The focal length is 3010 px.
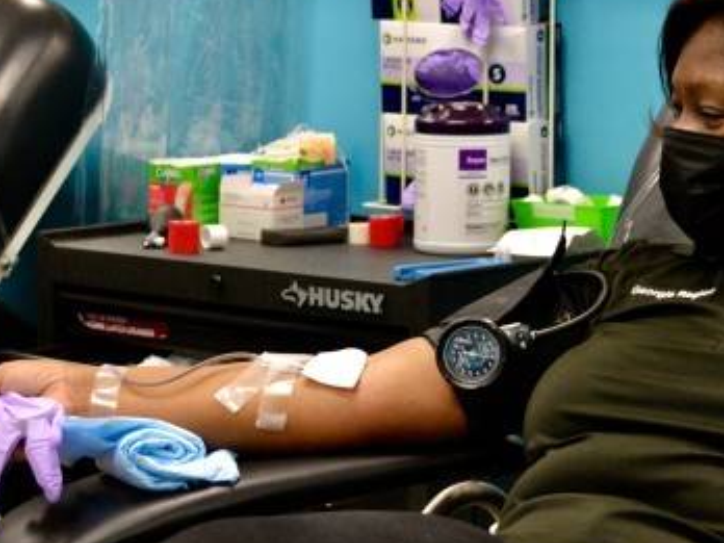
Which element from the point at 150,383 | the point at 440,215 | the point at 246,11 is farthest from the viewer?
the point at 246,11

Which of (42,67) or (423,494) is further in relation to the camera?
(42,67)

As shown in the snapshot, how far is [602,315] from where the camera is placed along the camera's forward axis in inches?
122

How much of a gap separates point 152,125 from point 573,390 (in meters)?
1.87

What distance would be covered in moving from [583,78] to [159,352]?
73cm

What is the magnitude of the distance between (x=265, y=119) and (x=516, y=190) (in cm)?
65

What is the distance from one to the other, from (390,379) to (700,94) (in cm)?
48

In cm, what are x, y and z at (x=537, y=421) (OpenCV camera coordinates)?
(17, 15, 297)

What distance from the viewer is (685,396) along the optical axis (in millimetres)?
2778

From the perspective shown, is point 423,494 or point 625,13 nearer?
point 423,494

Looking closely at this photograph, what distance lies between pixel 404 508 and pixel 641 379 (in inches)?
26.4

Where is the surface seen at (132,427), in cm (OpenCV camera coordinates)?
(-22, 15, 292)

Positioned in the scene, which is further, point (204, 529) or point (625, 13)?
point (625, 13)

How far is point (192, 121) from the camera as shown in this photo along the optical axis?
15.4 feet

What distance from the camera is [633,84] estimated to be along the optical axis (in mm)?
4232

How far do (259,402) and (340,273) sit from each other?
24.5 inches

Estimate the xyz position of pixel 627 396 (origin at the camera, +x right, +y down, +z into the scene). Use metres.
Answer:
(0.25, 0.12, 2.86)

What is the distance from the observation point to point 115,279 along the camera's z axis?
412 cm

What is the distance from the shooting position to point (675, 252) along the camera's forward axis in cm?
311

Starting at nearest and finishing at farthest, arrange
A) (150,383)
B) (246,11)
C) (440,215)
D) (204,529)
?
(204,529) < (150,383) < (440,215) < (246,11)

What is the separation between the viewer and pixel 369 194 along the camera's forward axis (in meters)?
4.66

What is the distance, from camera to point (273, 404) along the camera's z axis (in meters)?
3.14

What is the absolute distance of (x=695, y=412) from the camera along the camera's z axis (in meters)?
2.76
